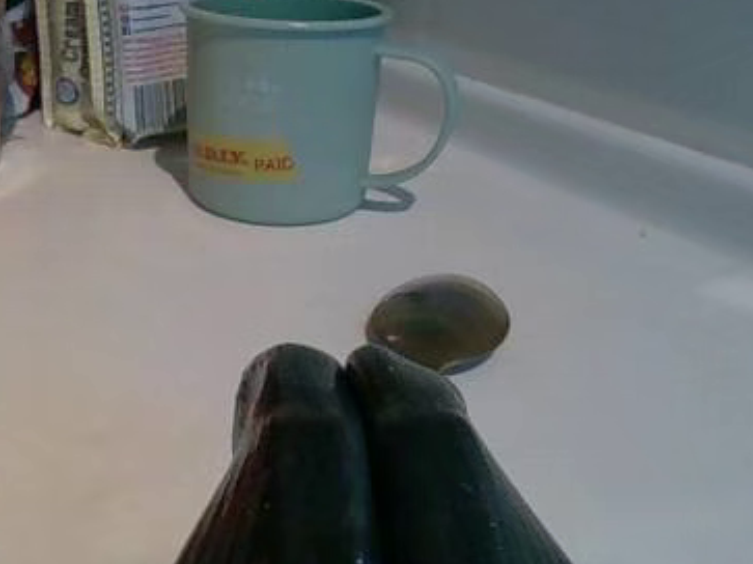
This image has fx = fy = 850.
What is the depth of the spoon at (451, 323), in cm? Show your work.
True size ≈ 4.1 cm
Edge pixels: (385, 294), (498, 343)
Size in the image = √((498 - 385)² + (343 - 294)²) = 123 px
Depth = focal length · true size / size in the image = 850 · 4.1 / 123 = 28.3 cm
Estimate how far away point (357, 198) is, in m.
0.36
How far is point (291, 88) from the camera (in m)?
0.32
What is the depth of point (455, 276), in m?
0.30
